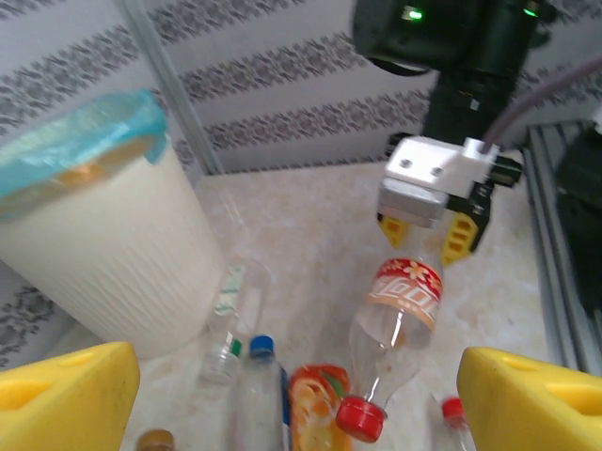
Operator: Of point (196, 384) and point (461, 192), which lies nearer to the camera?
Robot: Going with point (461, 192).
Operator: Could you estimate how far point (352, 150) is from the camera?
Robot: I'd estimate 83.5cm.
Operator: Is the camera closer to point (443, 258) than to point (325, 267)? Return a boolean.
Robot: True
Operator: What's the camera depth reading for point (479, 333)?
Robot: Its depth is about 40.9cm.
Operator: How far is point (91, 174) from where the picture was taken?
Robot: Close to 35.7cm.
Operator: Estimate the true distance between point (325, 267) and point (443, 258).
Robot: Approximately 27.1cm.
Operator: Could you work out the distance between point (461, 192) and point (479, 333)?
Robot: My estimate is 26.0cm.
